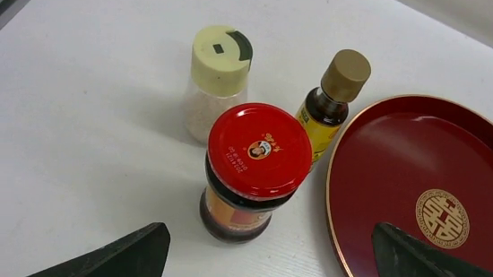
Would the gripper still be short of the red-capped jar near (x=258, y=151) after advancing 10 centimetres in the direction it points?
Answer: No.
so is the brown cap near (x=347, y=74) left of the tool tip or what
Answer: No.
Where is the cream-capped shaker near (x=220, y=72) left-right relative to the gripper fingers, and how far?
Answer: 4.1 centimetres left.
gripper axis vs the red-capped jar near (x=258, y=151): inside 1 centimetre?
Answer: No.
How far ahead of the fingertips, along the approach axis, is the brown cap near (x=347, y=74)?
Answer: 12.9 centimetres.
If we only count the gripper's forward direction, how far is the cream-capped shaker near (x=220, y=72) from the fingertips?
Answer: 15.8 centimetres.
